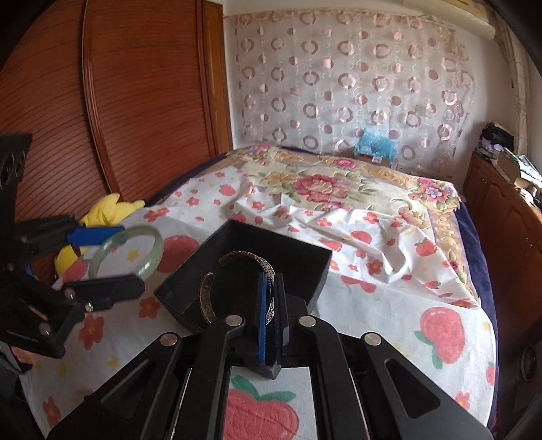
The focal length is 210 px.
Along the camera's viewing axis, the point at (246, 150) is 130.0 centimetres out.
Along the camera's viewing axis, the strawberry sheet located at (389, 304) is 20.1 centimetres out.
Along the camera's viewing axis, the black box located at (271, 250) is 23.2 centimetres out.
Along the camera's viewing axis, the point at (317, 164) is 117.6 centimetres out.
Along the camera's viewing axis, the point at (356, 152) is 163.9 centimetres out.
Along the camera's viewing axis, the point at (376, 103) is 140.3 centimetres out.
